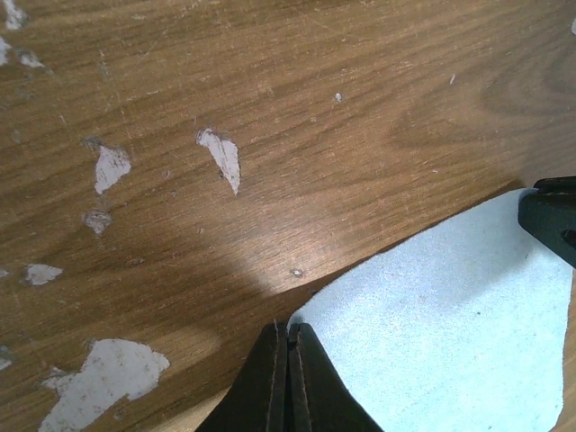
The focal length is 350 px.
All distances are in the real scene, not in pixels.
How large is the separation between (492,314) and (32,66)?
0.515 ft

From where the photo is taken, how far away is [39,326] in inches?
2.87

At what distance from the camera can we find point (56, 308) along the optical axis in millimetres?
73

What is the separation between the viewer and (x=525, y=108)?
118 mm

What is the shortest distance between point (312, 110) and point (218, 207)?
0.033m

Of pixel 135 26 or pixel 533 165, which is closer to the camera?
pixel 135 26

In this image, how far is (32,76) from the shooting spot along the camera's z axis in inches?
2.50

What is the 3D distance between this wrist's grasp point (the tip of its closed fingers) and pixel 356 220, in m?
0.039

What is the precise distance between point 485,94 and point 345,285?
0.242ft

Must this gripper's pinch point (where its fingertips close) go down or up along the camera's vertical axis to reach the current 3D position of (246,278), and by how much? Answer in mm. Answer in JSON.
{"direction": "up", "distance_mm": 19}

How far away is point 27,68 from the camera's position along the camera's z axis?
63 millimetres

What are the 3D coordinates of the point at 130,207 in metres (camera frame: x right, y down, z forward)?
(-0.033, -0.003, 0.075)

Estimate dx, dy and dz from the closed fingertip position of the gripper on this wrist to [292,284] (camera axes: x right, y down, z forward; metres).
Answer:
(0.001, -0.017, 0.000)

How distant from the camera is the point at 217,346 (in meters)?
0.090

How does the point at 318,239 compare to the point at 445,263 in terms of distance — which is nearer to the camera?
the point at 318,239

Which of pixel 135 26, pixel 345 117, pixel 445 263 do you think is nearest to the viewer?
pixel 135 26

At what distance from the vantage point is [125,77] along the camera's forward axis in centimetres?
6.9

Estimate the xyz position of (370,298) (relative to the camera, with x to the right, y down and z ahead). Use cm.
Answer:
(2.5, 2.4, 10.7)

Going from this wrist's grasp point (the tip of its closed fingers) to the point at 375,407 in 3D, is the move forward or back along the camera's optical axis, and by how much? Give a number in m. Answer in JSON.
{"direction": "forward", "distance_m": 0.025}

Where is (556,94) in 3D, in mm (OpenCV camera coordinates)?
(95, -44, 122)

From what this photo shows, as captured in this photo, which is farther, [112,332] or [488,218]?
[488,218]

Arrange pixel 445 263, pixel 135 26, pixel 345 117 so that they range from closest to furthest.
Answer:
1. pixel 135 26
2. pixel 345 117
3. pixel 445 263

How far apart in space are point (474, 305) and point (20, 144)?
0.142 m

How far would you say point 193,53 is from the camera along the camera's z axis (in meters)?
0.073

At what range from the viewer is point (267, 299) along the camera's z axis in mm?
93

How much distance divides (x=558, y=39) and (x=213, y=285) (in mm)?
136

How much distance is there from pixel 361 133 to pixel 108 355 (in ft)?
0.270
